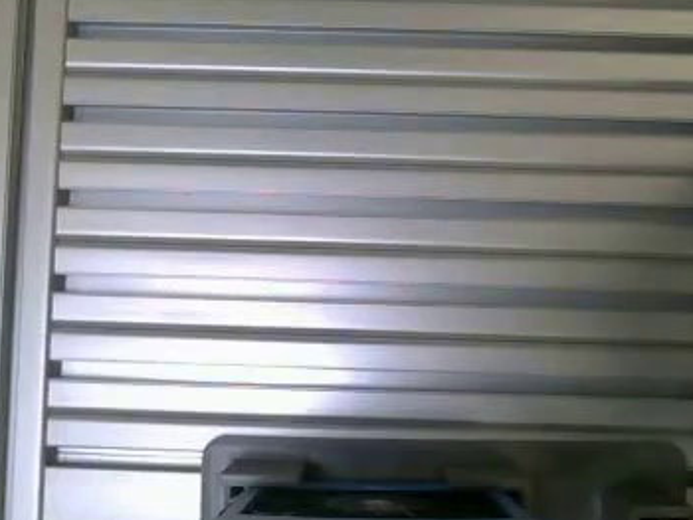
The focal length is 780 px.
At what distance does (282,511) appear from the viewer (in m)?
0.26

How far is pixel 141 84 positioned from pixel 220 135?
4.6cm

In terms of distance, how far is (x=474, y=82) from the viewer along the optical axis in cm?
36.6

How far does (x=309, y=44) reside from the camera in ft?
1.22

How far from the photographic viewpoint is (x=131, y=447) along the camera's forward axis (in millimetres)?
355

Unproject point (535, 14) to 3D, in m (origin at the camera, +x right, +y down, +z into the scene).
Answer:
(0.088, -0.114, 0.368)

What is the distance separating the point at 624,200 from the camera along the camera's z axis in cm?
35.8

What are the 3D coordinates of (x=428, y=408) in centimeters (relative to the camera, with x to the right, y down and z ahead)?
(3.7, 6.8, 35.1)

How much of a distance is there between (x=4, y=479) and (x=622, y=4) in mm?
365

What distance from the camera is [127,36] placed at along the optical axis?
0.38m

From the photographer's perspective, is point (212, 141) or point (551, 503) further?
point (212, 141)

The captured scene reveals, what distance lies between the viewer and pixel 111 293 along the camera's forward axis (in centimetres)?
36.3

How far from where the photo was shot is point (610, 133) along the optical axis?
0.36 metres

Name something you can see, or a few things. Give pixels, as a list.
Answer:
- disk (355, 513)

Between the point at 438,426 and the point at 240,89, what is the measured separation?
0.18m

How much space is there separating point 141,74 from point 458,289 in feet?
0.59
